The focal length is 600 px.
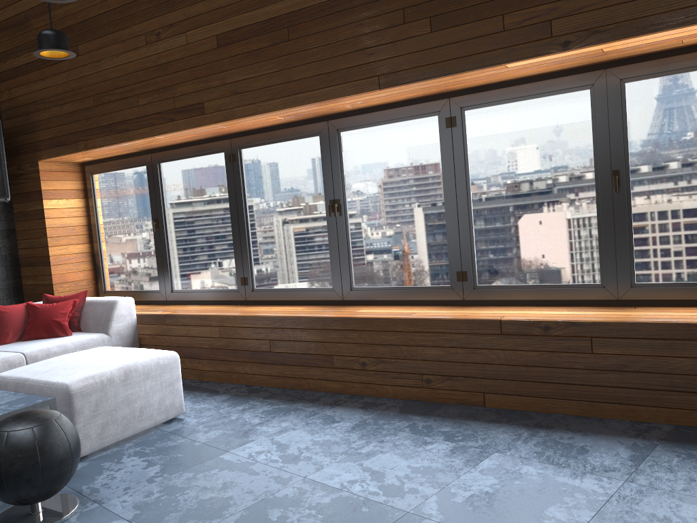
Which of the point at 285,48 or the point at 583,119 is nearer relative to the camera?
the point at 583,119

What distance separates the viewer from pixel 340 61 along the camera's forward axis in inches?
152

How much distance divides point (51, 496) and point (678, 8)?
3621 millimetres

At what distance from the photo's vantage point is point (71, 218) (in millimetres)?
5876

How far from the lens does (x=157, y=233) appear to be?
18.2 ft

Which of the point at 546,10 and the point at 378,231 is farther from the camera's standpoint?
the point at 378,231

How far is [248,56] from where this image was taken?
4.22 m

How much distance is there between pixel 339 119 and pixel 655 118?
81.6 inches

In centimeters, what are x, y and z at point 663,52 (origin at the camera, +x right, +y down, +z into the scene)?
(173, -114, 333)

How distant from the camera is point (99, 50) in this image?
5015mm

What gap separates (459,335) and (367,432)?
807 mm

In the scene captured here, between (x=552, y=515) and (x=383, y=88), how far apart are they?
2.54 metres

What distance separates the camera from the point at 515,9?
3.26 metres

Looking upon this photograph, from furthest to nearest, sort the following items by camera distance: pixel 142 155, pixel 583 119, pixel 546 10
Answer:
pixel 142 155
pixel 583 119
pixel 546 10

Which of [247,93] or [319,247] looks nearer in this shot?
[247,93]

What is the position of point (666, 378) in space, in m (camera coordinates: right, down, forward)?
(1.61, 0.60, 3.07)

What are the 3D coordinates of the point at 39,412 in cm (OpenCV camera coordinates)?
(-135, 66, 264)

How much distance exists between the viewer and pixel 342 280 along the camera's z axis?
14.9 ft

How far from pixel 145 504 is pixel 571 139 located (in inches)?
119

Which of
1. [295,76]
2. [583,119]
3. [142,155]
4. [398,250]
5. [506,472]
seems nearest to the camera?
[506,472]

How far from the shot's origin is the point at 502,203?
3.89 meters

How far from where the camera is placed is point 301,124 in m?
4.60

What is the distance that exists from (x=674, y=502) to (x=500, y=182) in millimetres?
2134
